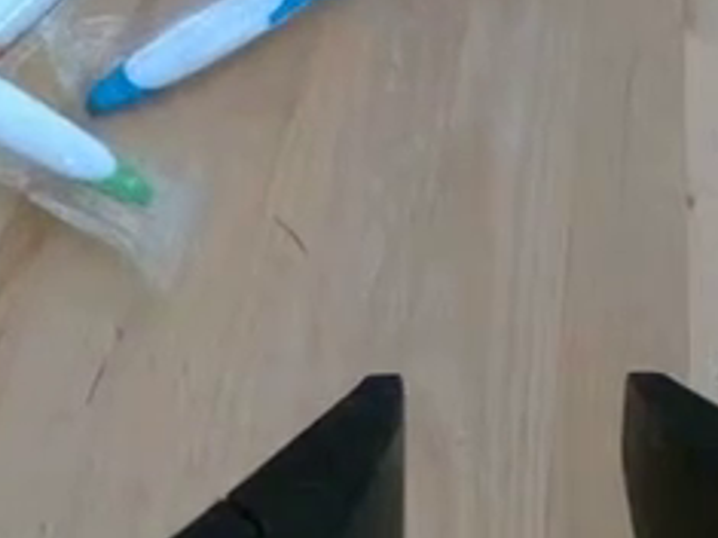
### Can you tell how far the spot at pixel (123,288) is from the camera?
0.234 m.

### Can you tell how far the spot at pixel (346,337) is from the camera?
0.253 m.

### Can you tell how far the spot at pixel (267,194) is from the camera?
0.264 m.

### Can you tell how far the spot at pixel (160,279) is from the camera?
0.239 m.

